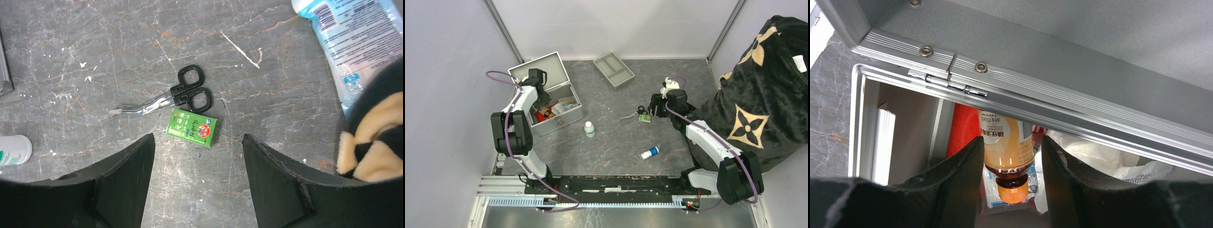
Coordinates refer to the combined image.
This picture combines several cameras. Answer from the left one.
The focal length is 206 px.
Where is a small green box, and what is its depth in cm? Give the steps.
Position in the image: (191, 127)
Edge pixels: (170, 120), (213, 133)
Size in the image = √((213 − 170)² + (133 − 120)²) = 45 px
Physical size ≈ 5.6 cm
Distance = focal length × physical size / size in the image = 206 × 5.6 / 45 = 25.6 cm
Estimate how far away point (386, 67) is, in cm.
20.4
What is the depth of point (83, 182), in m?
0.063
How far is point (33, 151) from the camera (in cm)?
32.0
